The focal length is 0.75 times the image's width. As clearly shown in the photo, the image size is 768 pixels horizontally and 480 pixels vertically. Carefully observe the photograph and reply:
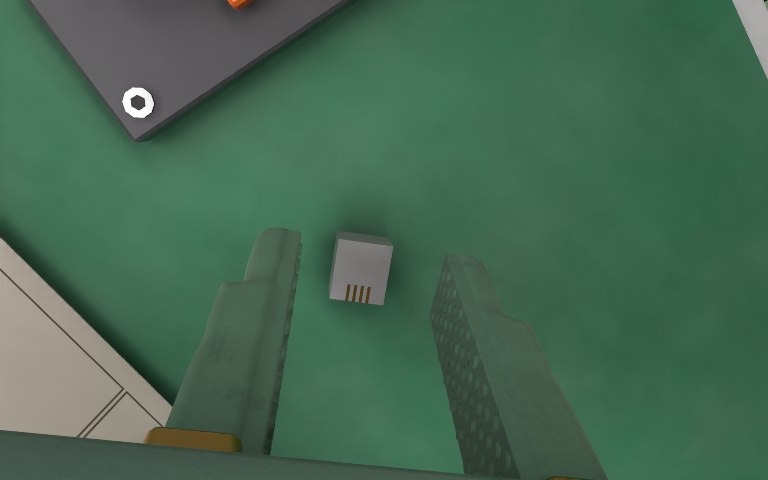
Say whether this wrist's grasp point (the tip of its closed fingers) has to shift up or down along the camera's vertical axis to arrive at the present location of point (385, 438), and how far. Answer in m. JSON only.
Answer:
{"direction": "down", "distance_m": 0.058}

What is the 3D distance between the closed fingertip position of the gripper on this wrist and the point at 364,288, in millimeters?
20

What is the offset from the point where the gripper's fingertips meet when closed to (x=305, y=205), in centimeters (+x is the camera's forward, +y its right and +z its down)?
(2.7, -2.0, -2.0)

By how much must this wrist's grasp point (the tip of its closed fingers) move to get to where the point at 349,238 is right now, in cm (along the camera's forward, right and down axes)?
(1.9, -0.6, -1.0)

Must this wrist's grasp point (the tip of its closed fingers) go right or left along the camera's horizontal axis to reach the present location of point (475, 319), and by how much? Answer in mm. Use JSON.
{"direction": "right", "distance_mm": 23}

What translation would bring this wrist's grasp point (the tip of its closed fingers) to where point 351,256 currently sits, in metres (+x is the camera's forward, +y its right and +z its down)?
(0.017, -0.005, -0.004)

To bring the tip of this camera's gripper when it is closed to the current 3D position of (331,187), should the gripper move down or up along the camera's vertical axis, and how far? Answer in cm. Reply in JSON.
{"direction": "up", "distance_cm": 2.5}

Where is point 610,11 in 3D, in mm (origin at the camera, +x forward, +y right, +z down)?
(177, 69, -70)

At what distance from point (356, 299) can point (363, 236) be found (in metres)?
0.02

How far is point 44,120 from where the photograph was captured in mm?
166

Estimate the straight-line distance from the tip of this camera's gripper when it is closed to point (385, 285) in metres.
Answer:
0.02

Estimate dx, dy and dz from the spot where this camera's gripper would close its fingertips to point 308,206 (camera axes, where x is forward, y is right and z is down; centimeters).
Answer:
(2.7, -1.9, -1.9)

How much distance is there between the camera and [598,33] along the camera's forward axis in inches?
7.02

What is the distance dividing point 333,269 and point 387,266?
1.6cm

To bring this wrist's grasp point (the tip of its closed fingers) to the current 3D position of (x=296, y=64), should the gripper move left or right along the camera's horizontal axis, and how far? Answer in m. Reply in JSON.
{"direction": "left", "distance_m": 0.021}

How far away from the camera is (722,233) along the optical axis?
196 millimetres

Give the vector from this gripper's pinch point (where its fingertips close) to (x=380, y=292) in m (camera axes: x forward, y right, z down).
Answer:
(0.020, 0.003, 0.006)

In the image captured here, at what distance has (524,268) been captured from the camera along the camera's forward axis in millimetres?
191

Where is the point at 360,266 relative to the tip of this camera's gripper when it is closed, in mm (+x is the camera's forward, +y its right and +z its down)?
(18, -3, -1)

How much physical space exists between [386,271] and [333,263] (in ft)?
0.06
